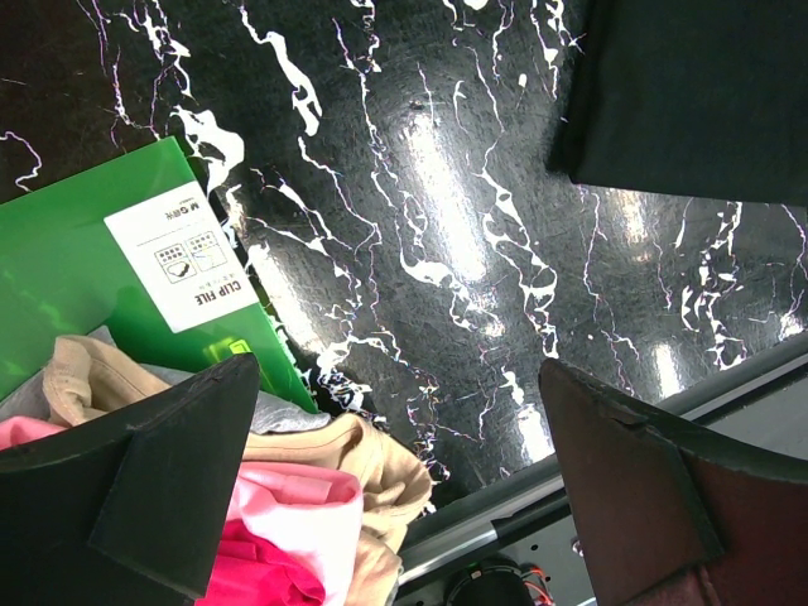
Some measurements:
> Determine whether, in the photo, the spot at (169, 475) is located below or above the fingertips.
The spot at (169, 475) appears below the fingertips in the photo.
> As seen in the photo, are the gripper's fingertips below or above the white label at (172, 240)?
The gripper's fingertips appear below the white label at (172, 240) in the photo.
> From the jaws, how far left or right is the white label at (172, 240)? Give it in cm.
It comes to 12.1 centimeters left.
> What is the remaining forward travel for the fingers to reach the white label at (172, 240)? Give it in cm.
11.0 centimeters or so.
